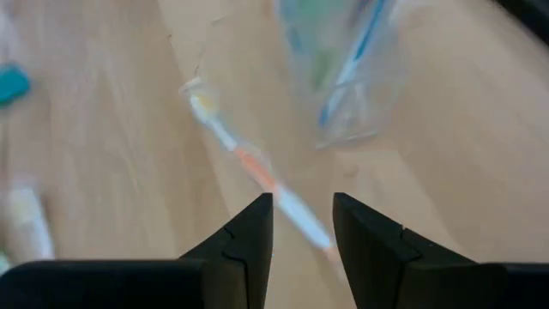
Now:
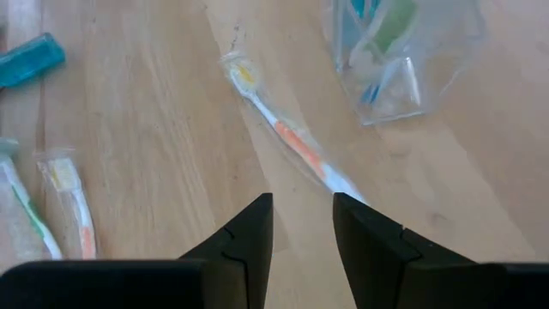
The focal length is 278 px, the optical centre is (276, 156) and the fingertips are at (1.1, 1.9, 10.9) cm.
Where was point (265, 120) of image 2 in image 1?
[224, 145]
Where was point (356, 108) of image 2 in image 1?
[311, 131]
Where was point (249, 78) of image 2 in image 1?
[209, 104]
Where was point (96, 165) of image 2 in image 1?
[59, 193]
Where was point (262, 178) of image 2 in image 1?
[221, 200]
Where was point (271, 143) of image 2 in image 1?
[230, 167]
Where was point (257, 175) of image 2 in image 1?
[217, 197]
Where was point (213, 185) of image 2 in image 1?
[174, 210]
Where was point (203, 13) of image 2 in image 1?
[168, 40]
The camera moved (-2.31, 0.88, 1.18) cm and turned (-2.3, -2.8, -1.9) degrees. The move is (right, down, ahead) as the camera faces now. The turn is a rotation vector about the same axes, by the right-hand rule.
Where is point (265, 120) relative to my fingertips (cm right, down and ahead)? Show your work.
Same point in image 1: (224, 145)
Lens distortion: small
Corrected for the turn = (224, 145) rotated by (2.3, 2.8, 1.9) degrees = (238, 132)
Disparity in x = 238 − 265 = -27 px
Pixels from centre = 238 − 276 = -38 px
Depth = (focal length × move right − pixels from centre × move ahead) ÷ disparity = (278 × (-2.31) − (-38) × 1.18) ÷ (-27) = (-642.18 − (-44.84)) ÷ (-27) = -597.34 ÷ (-27) = 22.1 cm
Right of the camera = (x − centre x) × depth ÷ focal length = (265 − 276) × 22.1 ÷ 278 = -0.9 cm
Down from the camera = (y − centre y) × depth ÷ focal length = (120 − 156) × 22.1 ÷ 278 = -2.9 cm
Offset = (right, down, depth) − fingertips = (-0.9, -2.9, 22.1) − (1.1, 1.9, 10.9) = (-2.0, -4.8, 11.2) cm
Would closing now pinch that exact spot? no
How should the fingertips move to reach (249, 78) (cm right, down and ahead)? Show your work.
Same point in image 1: (209, 104)
Lens distortion: small
Corrected for the turn = (209, 104) rotated by (2.3, 2.8, 1.9) degrees = (225, 91)
Disparity in x = 225 − 249 = -24 px
Pixels from centre = 225 − 276 = -51 px
Depth = (focal length × move right − pixels from centre × move ahead) ÷ disparity = (278 × (-2.31) − (-51) × 1.18) ÷ (-24) = (-642.18 − (-60.18)) ÷ (-24) = -582 ÷ (-24) = 24.2 cm
Right of the camera = (x − centre x) × depth ÷ focal length = (249 − 276) × 24.2 ÷ 278 = -2.4 cm
Down from the camera = (y − centre y) × depth ÷ focal length = (78 − 156) × 24.2 ÷ 278 = -6.8 cm
Offset = (right, down, depth) − fingertips = (-2.4, -6.8, 24.2) − (1.1, 1.9, 10.9) = (-3.5, -8.7, 13.3) cm
Would closing now pinch that exact spot? no
